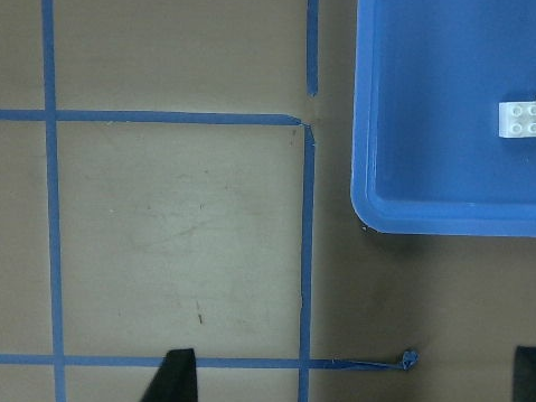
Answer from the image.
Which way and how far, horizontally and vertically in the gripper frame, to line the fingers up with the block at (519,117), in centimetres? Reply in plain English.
Move 16.6 cm right and 6.7 cm up.
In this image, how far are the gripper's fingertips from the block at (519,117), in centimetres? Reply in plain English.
The gap is 36.2 cm.
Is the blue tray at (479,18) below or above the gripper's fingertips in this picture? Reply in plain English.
The blue tray at (479,18) appears above the gripper's fingertips in the picture.
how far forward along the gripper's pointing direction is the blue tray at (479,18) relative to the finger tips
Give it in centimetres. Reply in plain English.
33.4 cm forward.
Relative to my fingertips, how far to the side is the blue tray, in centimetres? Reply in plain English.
Just about 13.3 cm right.
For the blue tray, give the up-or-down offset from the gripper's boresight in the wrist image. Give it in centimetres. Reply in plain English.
Looks like 15.6 cm up.
